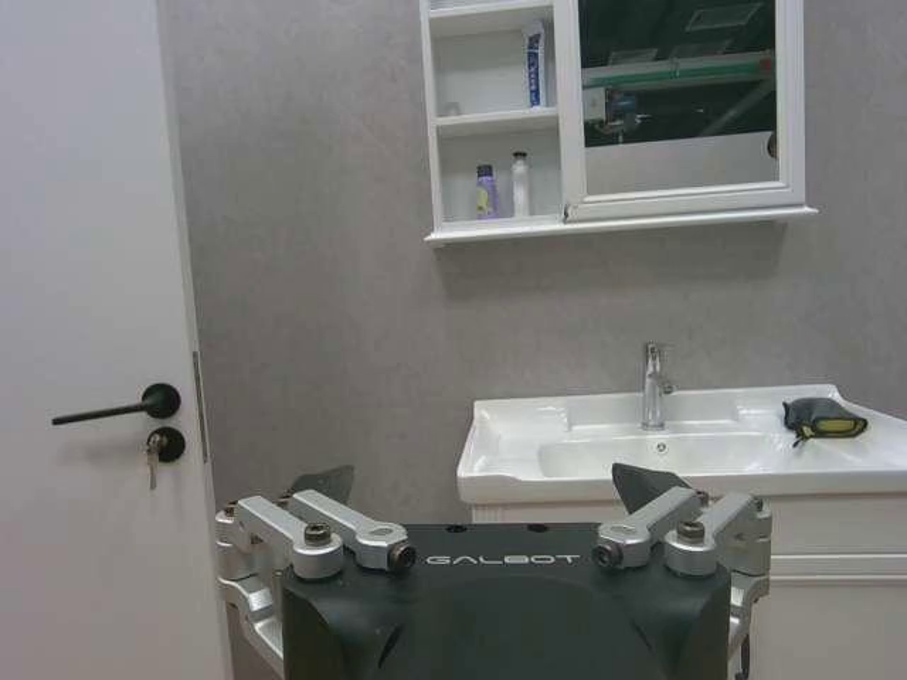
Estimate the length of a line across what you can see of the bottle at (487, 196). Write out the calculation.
Real size ≈ 11.9 cm
Edge pixels: (487, 165), (487, 218)
Size in the image = 218 − 165 = 53 px
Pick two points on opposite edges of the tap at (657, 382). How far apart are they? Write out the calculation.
Real size ≈ 19.1 cm
Edge pixels: (656, 430), (659, 344)
Size in the image = √((659 − 656)² + (430 − 344)²) = 86 px
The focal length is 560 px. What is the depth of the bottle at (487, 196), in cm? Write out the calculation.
Depth = focal length × real size / size in the image = 560 × 11.9 / 53 = 125.7 cm
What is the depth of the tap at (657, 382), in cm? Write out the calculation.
Depth = focal length × real size / size in the image = 560 × 19.1 / 86 = 124.4 cm
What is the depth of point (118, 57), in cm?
75.7
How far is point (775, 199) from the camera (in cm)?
111.8
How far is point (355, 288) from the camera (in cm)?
133.7
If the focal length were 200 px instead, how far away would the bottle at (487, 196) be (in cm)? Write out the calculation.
Depth = focal length × real size / size in the image = 200 × 11.9 / 53 = 44.9 cm
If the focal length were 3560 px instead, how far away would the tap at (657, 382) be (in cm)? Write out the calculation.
Depth = focal length × real size / size in the image = 3560 × 19.1 / 86 = 790.7 cm
